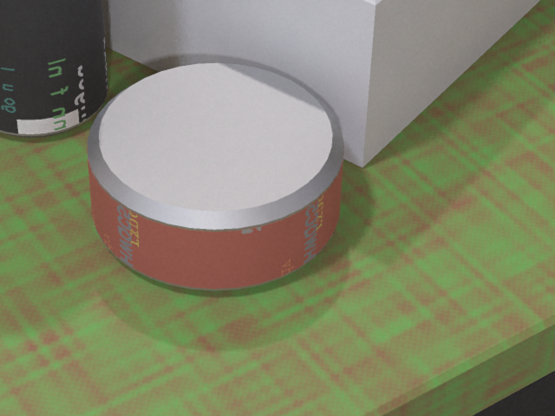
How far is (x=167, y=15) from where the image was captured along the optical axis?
0.565 metres

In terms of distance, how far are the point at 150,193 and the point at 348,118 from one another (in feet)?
0.292

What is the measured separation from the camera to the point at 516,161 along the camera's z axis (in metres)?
0.553

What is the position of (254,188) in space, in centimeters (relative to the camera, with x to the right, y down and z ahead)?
(-0.7, -0.6, 48.5)

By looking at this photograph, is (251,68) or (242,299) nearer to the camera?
(242,299)

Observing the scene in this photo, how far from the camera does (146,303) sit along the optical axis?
1.625 feet

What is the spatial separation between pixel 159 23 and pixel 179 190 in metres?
0.108

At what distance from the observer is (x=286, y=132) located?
0.507 meters

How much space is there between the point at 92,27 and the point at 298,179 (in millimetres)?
102

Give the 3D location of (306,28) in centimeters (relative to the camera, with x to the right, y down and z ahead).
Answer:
(1.0, -6.2, 52.5)

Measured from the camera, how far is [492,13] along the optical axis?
589mm

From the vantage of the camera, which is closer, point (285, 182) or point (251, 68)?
point (285, 182)

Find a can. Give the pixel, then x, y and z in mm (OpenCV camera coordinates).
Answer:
(215, 176), at (-20, -10, 489)

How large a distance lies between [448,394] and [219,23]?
161mm

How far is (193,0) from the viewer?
0.552m

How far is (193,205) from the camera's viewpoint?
0.479m

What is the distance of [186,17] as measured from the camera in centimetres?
55.9

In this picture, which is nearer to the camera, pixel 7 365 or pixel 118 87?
pixel 7 365
